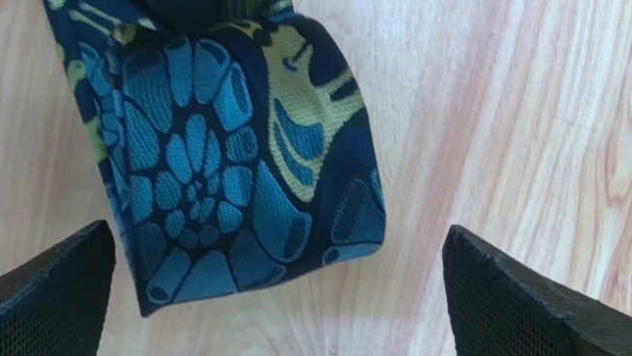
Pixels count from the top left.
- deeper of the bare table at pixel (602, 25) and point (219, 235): bare table at pixel (602, 25)
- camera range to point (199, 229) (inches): 5.1
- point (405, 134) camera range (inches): 7.2
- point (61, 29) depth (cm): 16.1
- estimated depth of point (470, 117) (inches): 7.3
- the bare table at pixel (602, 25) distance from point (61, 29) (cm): 15.0
